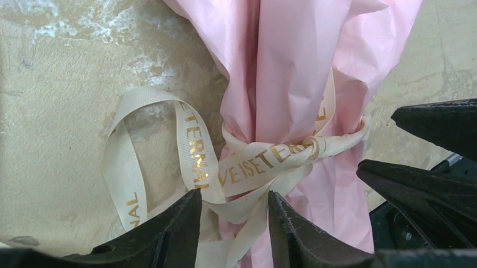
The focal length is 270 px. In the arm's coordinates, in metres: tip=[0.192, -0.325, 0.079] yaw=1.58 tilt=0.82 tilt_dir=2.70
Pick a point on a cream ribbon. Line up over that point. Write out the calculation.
Cream ribbon: at (261, 163)
Spot straight below the gripper: (223, 188)
Offset right in the picture ~ 0.012 m
Offset up in the picture ~ 0.019 m
Picture right, in the arm's axes = (cos(yaw), sin(yaw)) = (cos(1.58), sin(1.58)) = (-0.009, 1.000)
Picture up, in the arm's axes = (-sin(yaw), cos(yaw)) = (-1.000, -0.009)
Move = offset right * picture right + offset up * picture up = 0.012 * (-0.009, 1.000) + 0.019 * (-1.000, -0.009) = (-0.019, 0.012) m
Target = tip + move = (0.192, -0.325) + (-0.019, 0.012) = (0.173, -0.313) m
Length of the move = sqrt((-0.019)**2 + 0.012**2) = 0.022 m
Lined up before the move (within 0.02 m)? 0.022 >= 0.02, so no
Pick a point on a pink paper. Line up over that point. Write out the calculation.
Pink paper: at (292, 62)
Spot straight below the gripper: (223, 188)
Offset right in the picture ~ 0.018 m
Offset up in the picture ~ 0.068 m
Picture right, in the arm's axes = (cos(yaw), sin(yaw)) = (cos(1.58), sin(1.58)) = (-0.009, 1.000)
Picture up, in the arm's axes = (-sin(yaw), cos(yaw)) = (-1.000, -0.009)
Move = offset right * picture right + offset up * picture up = 0.018 * (-0.009, 1.000) + 0.068 * (-1.000, -0.009) = (-0.068, 0.017) m
Target = tip + move = (0.192, -0.325) + (-0.068, 0.017) = (0.124, -0.308) m
Length of the move = sqrt((-0.068)**2 + 0.017**2) = 0.070 m
Lined up before the move (within 0.02 m)? 0.070 >= 0.02, so no
